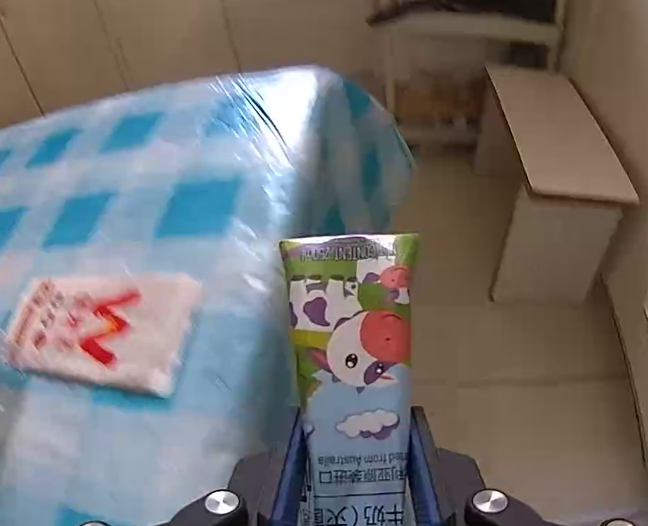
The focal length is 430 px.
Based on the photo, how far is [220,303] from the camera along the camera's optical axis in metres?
0.225

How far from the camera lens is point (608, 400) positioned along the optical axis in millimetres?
552

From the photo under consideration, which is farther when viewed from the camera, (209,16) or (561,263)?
(209,16)

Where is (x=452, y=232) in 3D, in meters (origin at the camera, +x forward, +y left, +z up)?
(0.801, -0.243, 0.061)

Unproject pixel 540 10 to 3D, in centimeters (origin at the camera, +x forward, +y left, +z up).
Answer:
(68.1, -41.2, 52.3)

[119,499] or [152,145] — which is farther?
[152,145]

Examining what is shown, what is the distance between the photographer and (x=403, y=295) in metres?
0.108

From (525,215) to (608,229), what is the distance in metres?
0.137

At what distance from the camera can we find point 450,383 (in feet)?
2.017

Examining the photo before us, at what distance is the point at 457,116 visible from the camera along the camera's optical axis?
0.868 metres

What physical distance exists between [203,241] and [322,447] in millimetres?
183

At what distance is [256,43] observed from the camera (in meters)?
1.016

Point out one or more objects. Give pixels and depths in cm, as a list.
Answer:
- low beige stool [561, 141]: 55.8 cm
- table [111, 183]: 31.9 cm
- white printed packet [104, 331]: 22.4 cm
- slim milk carton [353, 338]: 10.7 cm

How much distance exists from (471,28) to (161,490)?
0.852 meters

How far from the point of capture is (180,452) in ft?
0.565

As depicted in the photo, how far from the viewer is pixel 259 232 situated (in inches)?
10.02

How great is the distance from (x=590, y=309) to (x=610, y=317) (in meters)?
0.042

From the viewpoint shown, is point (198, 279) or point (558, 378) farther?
point (558, 378)
